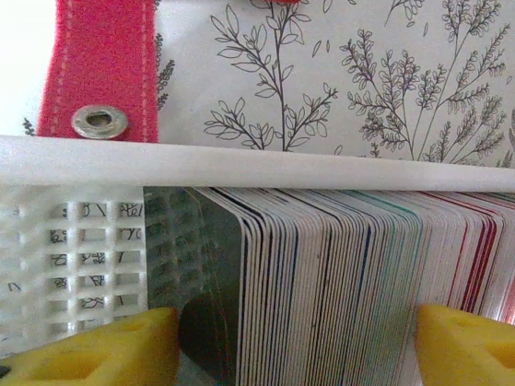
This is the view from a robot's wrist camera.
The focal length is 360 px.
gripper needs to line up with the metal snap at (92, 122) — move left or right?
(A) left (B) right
A
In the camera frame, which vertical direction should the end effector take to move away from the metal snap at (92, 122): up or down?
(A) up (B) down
B
